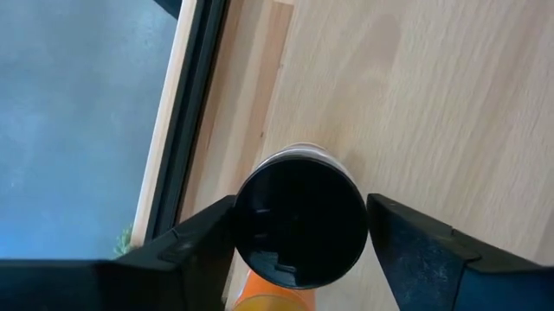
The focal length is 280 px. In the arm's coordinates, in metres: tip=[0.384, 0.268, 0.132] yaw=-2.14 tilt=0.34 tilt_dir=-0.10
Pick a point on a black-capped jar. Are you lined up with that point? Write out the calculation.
Black-capped jar: at (300, 218)
Where the gripper would land: (304, 206)
Offset right in the image: about 0.001 m
Offset up in the image: about 0.002 m
Image right, in the arm's axes = (cos(yaw), sin(yaw)) = (cos(-2.14), sin(-2.14)) = (-0.539, -0.842)
Image up, in the arm's axes = (-sin(yaw), cos(yaw)) = (0.842, -0.539)
Move = offset right * image right + offset up * image up = 0.001 * (-0.539, -0.842) + 0.002 * (0.842, -0.539) = (0.001, -0.002) m
Goal = tip + move = (0.384, 0.268) + (0.001, -0.002) = (0.385, 0.266) m
Distance to move = sqrt(0.001^2 + (-0.002)^2) = 0.002 m
Lined up (within 0.02 m)? 0.002 < 0.02, so yes
